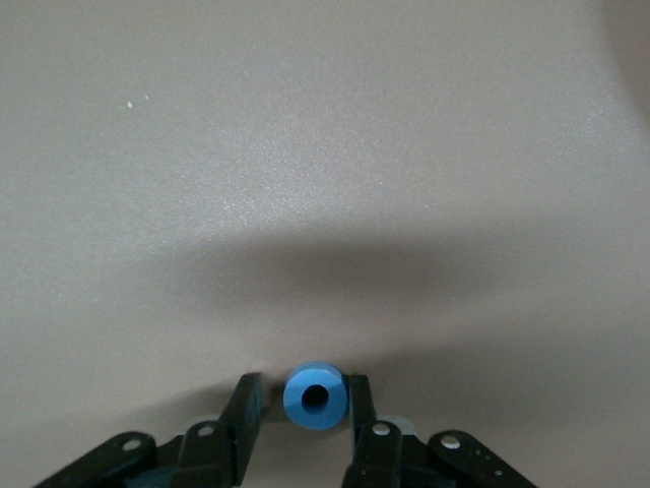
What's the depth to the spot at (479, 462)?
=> ~9.9 cm.
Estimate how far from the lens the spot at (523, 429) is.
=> ~16.3 cm.
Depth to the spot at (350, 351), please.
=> ~15.9 cm.
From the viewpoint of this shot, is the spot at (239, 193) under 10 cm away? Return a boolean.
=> False
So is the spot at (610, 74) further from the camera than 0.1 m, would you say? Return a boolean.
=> True
